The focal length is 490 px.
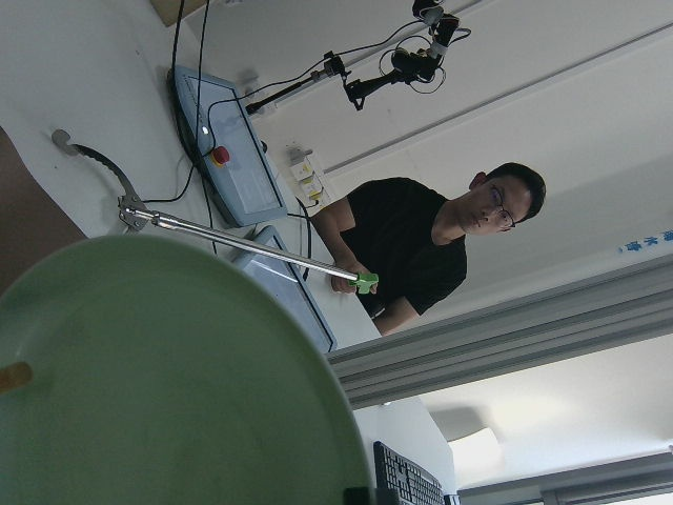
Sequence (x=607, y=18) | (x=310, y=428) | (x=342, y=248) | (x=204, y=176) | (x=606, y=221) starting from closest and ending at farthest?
(x=310, y=428)
(x=204, y=176)
(x=342, y=248)
(x=607, y=18)
(x=606, y=221)

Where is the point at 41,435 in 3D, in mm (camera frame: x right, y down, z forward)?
(-116, 70, 191)

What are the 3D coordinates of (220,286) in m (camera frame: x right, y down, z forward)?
(-0.046, 0.012, 0.194)

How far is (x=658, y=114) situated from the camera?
85.06 inches

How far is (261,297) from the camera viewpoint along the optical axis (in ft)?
0.63

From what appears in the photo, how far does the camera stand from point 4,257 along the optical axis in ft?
1.18

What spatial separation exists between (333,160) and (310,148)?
129mm

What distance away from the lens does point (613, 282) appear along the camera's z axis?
0.40 m

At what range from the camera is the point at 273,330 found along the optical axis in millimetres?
193

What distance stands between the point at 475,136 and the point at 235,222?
5.754 feet

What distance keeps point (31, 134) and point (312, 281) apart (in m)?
0.65

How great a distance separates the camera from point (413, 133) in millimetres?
2333

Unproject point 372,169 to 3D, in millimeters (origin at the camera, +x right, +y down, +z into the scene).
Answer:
(179, -429, 2455)

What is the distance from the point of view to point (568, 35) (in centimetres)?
203.4

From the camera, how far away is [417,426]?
1460 mm

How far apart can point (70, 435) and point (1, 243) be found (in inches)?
9.31

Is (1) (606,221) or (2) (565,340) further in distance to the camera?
(1) (606,221)

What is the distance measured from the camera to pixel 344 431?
0.605ft

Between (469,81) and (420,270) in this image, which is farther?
(469,81)

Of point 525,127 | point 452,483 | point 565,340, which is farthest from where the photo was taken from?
point 525,127

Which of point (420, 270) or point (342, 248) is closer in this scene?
point (342, 248)

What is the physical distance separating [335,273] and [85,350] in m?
0.85
